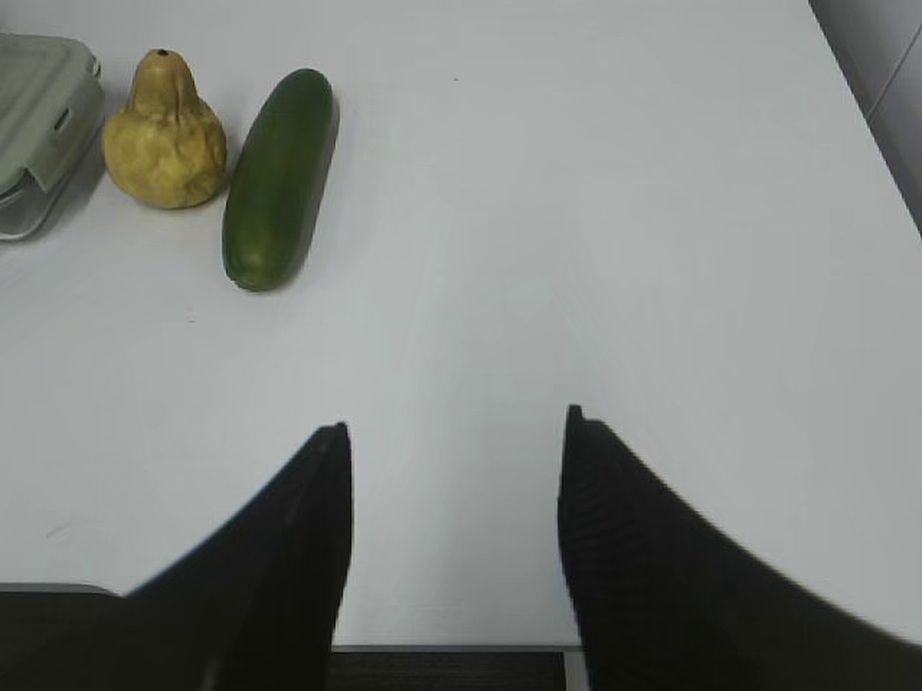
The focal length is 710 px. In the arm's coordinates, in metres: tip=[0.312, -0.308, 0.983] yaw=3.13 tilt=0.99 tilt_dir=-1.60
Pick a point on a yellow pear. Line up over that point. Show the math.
Yellow pear: at (164, 144)
Where the gripper would land: (437, 649)
Offset right in the picture ≈ -0.154 m
Offset up in the picture ≈ 0.259 m
Picture right, in the arm's axes = (cos(yaw), sin(yaw)) = (cos(3.13), sin(3.13)) = (-1.000, 0.012)
Picture up, in the arm's axes = (-sin(yaw), cos(yaw)) = (-0.012, -1.000)
Move = offset right * picture right + offset up * picture up = -0.154 * (-1.000, 0.012) + 0.259 * (-0.012, -1.000) = (0.151, -0.261) m
New position = tip + move = (0.312, -0.308) + (0.151, -0.261) = (0.463, -0.569) m
Distance to move = sqrt(0.151^2 + (-0.261)^2) = 0.302 m
Lined up before moving (within 0.02 m)? 0.302 >= 0.02, so no
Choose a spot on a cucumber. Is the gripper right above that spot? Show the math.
Cucumber: at (280, 176)
Where the gripper would land: (437, 649)
Offset right in the picture ≈ -0.092 m
Offset up in the picture ≈ 0.251 m
Picture right, in the arm's axes = (cos(yaw), sin(yaw)) = (cos(3.13), sin(3.13)) = (-1.000, 0.012)
Picture up, in the arm's axes = (-sin(yaw), cos(yaw)) = (-0.012, -1.000)
Move = offset right * picture right + offset up * picture up = -0.092 * (-1.000, 0.012) + 0.251 * (-0.012, -1.000) = (0.089, -0.252) m
New position = tip + move = (0.312, -0.308) + (0.089, -0.252) = (0.401, -0.560) m
Distance to move = sqrt(0.089^2 + (-0.252)^2) = 0.267 m
Lined up (within 0.02 m)? 0.267 >= 0.02, so no
